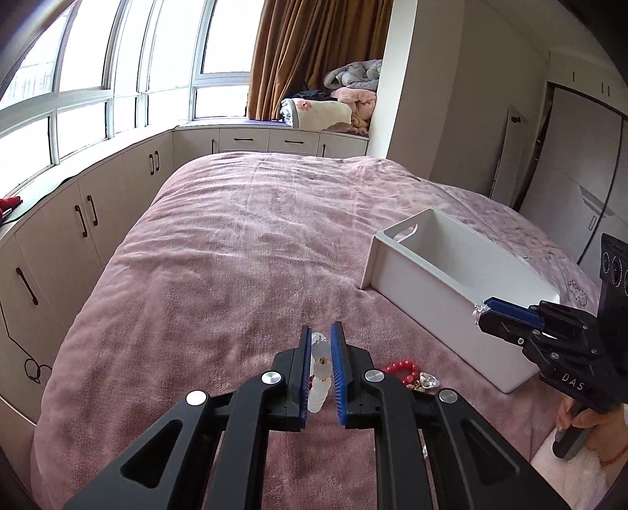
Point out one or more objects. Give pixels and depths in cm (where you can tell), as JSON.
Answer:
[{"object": "red bracelet", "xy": [402, 371]}, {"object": "clear charm", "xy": [428, 381]}, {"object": "window cabinets", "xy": [90, 220]}, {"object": "pink bedspread", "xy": [243, 243], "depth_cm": 38.0}, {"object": "white bead bracelet", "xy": [320, 373]}, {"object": "brooch", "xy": [480, 312]}]

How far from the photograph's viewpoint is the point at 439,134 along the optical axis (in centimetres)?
130.6

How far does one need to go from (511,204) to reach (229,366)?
280.3 centimetres

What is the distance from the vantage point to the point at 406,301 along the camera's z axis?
0.325m

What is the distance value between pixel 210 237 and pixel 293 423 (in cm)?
37.0

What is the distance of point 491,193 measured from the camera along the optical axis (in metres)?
1.737

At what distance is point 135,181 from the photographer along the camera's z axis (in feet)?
3.033

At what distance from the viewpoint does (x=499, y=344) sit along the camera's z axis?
0.217 meters

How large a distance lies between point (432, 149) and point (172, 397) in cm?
180.1

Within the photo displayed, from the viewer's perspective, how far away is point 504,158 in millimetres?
1516

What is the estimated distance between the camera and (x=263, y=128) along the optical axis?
56.46 inches

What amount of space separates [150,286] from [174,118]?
2.309 metres

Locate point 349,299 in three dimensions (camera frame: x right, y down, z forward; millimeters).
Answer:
(46, 39, 330)

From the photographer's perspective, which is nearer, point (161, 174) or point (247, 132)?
point (161, 174)

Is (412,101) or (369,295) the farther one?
(412,101)

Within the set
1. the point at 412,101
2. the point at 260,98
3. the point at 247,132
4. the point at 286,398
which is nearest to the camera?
the point at 286,398

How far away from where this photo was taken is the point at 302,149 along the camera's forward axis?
5.170ft

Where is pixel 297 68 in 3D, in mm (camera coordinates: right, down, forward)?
(-156, -1641, 1436)
